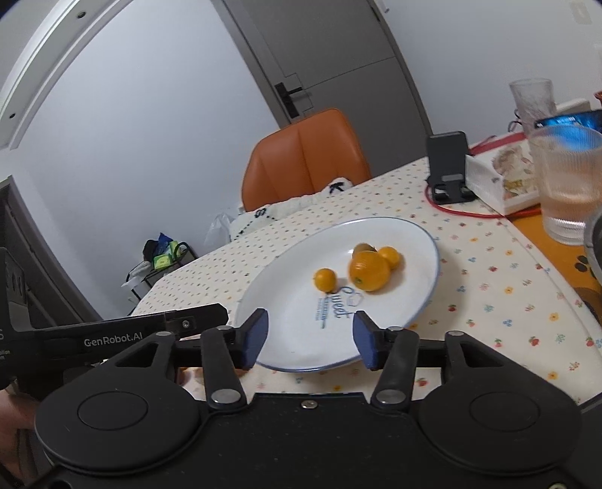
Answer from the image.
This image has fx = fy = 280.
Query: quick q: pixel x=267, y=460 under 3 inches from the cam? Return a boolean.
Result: true
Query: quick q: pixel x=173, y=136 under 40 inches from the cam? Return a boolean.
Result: false
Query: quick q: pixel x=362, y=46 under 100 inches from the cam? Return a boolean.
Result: true
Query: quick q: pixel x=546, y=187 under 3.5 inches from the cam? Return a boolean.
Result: false
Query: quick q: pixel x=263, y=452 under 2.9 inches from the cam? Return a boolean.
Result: true
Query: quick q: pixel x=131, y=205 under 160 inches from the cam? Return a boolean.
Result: true
